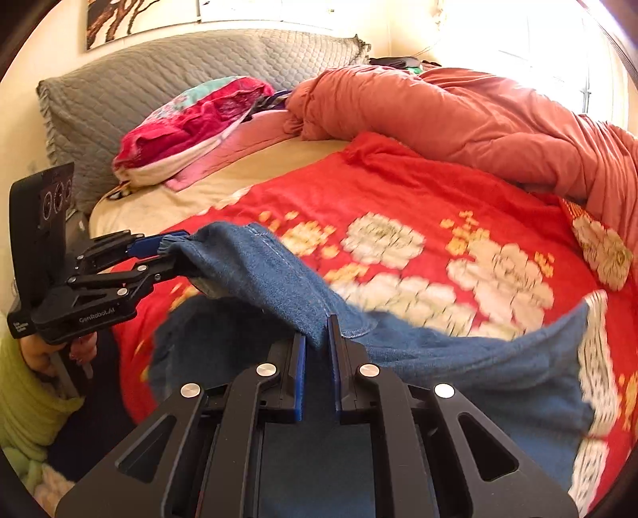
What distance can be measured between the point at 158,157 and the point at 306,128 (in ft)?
1.60

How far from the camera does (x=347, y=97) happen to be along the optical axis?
0.58 m

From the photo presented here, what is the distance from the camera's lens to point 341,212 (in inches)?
15.01

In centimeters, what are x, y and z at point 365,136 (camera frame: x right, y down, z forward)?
(12.3, -32.0, 55.7)

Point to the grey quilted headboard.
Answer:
[140,88]

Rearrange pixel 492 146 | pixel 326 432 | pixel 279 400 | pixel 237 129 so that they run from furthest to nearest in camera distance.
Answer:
pixel 237 129
pixel 492 146
pixel 326 432
pixel 279 400

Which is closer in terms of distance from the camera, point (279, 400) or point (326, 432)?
point (279, 400)

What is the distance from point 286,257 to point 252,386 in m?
0.08

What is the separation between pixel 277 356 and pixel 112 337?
29.0 cm

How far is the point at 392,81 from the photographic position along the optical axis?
0.48 metres

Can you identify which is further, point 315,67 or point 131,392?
point 315,67

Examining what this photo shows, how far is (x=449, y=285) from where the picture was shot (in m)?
0.26

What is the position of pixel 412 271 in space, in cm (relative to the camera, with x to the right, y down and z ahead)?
(11.6, 1.1, 28.1)

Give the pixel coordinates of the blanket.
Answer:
(499,367)

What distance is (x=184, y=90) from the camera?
28.10 inches

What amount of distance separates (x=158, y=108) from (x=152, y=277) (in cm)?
77.6

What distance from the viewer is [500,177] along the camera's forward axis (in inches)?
15.04

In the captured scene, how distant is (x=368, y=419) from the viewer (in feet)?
0.20

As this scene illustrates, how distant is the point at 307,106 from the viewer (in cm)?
69.1

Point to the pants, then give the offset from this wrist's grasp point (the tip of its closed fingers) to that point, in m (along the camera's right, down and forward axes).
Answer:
(279, 279), offset (-0.020, -0.028, -0.004)
